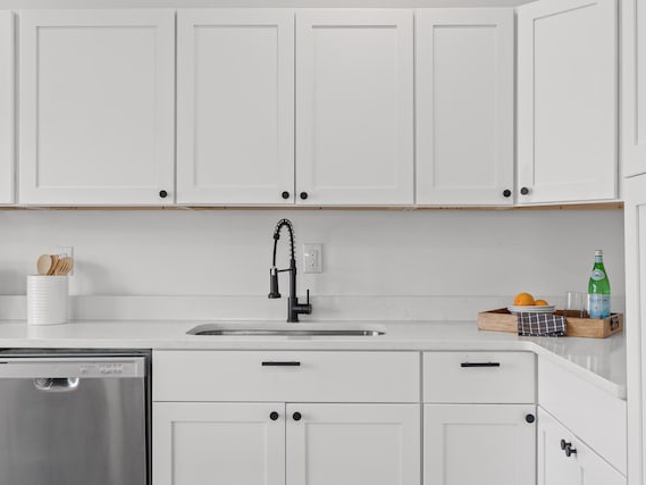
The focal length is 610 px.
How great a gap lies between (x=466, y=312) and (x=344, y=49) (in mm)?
1176

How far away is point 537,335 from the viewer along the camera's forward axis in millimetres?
2079

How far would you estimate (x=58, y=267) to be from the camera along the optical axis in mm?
2505

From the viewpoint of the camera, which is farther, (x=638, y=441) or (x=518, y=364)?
(x=518, y=364)

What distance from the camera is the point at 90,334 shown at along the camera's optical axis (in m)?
2.16

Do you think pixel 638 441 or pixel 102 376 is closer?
pixel 638 441

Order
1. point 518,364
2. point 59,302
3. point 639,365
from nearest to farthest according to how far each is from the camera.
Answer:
point 639,365
point 518,364
point 59,302

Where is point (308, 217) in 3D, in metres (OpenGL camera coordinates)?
(-0.06, 0.11, -2.63)

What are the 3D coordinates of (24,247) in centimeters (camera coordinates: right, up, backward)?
(-130, -2, -266)

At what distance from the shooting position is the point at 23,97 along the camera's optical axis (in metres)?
2.30

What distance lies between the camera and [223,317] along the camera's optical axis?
2.60 meters

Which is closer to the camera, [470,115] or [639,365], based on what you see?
[639,365]

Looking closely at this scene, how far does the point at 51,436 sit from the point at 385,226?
1492 mm

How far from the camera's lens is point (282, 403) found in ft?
6.65

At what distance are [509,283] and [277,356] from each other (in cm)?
111

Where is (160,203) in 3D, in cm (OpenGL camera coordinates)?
(-61, 15, -231)

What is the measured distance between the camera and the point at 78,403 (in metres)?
2.01

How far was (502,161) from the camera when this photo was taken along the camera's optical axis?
2260 millimetres

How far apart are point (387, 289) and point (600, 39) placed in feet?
4.05

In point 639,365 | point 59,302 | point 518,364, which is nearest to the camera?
point 639,365

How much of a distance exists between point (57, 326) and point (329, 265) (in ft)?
3.66

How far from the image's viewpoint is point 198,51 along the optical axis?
2293 millimetres

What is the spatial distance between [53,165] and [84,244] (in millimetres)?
455
